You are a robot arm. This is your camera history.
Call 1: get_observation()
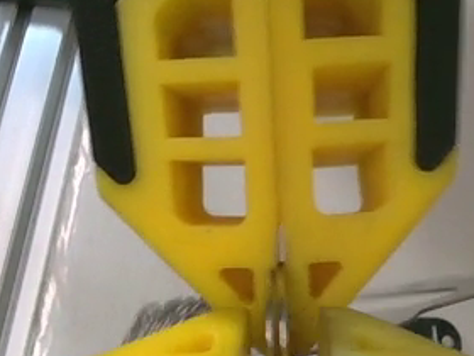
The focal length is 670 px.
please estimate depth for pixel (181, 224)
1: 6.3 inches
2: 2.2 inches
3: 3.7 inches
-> 3
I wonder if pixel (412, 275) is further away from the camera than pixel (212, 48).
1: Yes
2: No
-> 1
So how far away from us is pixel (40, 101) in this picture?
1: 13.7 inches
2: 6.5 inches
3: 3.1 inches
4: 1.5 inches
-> 1
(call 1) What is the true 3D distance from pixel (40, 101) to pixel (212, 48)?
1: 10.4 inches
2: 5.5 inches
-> 1
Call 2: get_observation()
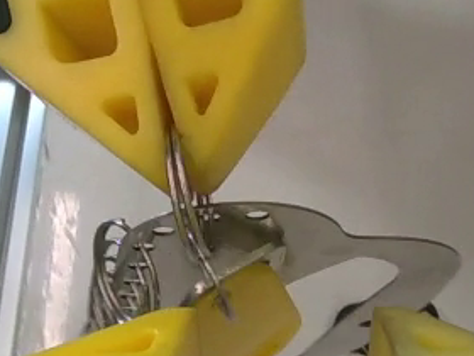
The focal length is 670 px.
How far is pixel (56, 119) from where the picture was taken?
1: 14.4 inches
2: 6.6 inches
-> 1
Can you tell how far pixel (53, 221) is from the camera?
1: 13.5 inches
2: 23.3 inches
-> 1
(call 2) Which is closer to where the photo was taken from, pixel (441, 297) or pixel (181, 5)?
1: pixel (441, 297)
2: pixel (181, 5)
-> 2
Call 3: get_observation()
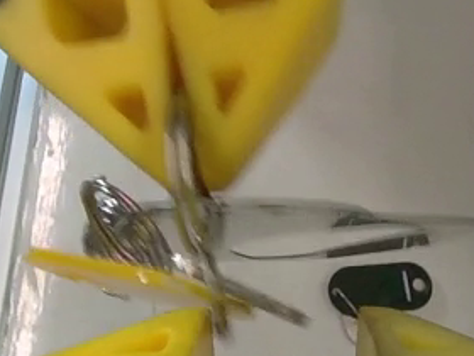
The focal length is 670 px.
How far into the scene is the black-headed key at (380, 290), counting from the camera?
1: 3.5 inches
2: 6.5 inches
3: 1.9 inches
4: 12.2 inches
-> 4
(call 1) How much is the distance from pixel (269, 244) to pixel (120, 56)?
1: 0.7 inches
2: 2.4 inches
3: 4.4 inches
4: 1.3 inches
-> 4
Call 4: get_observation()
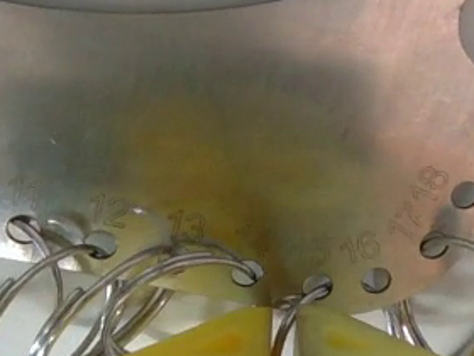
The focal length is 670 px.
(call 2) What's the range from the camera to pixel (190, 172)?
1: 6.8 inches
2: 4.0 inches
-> 2
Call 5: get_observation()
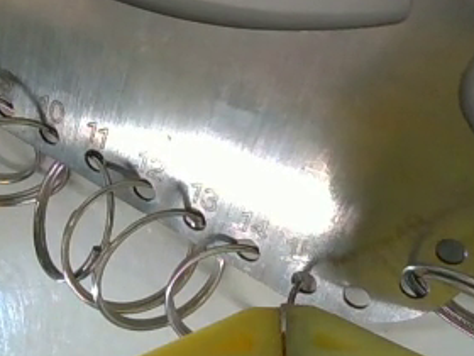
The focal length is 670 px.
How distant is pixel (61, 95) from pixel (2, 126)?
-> 0.7 inches
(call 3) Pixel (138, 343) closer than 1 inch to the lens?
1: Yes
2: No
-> 2
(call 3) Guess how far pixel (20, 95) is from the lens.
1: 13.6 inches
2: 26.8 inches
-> 1
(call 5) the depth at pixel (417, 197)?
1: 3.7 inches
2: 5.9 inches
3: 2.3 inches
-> 1
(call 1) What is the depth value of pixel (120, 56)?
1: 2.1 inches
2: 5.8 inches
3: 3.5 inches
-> 3
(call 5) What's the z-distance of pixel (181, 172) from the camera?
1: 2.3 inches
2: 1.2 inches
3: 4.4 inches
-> 3
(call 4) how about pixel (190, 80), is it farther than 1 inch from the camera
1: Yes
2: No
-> 1
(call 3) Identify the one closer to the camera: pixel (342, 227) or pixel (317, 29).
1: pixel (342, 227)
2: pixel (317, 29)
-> 2
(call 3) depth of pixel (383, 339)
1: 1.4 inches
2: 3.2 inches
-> 2
